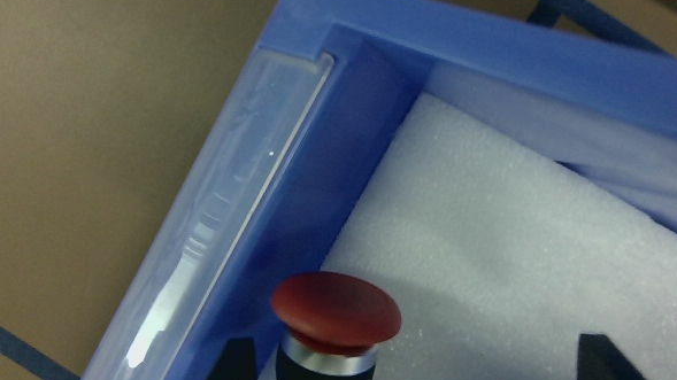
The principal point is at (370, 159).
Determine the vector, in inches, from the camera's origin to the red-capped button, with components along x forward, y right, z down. (5.7, -0.4, 1.6)
